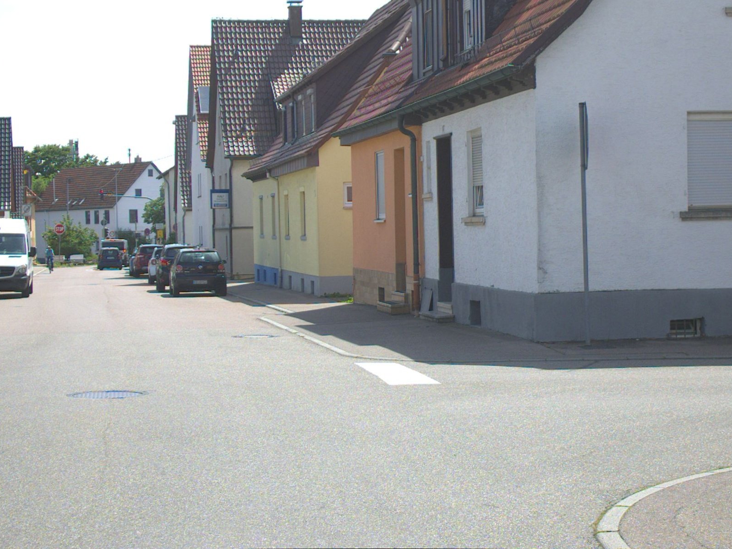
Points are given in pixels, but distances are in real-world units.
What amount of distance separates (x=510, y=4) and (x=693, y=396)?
1250 cm

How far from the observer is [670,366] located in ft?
60.5

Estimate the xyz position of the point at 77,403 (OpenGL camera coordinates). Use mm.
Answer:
(-2703, -1200, -14676)

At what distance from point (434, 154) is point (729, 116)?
7.60 m

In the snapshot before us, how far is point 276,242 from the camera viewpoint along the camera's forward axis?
54.3 meters

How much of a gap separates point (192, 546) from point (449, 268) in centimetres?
1976

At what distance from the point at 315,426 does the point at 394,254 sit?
19.7m

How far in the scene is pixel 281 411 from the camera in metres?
14.0

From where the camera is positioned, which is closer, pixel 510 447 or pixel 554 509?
pixel 554 509

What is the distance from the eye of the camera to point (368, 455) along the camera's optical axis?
11224 millimetres

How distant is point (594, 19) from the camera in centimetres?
2124

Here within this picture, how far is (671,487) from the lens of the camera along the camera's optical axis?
33.1ft

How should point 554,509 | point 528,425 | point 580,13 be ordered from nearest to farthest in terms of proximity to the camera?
1. point 554,509
2. point 528,425
3. point 580,13

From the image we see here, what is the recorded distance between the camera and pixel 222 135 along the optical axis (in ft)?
258

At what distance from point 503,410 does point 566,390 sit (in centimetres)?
164

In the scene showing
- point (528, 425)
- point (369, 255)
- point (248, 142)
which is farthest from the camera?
point (248, 142)

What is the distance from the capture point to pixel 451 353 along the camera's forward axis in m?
20.7

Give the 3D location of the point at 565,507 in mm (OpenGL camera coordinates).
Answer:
(1185, -1373, -9307)

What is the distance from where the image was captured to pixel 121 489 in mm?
9720

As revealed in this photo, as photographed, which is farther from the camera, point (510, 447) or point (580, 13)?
point (580, 13)

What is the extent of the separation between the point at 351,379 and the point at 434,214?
1180 centimetres

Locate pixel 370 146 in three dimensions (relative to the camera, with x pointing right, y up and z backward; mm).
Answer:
(106, 2842, -35036)

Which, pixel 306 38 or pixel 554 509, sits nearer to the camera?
pixel 554 509
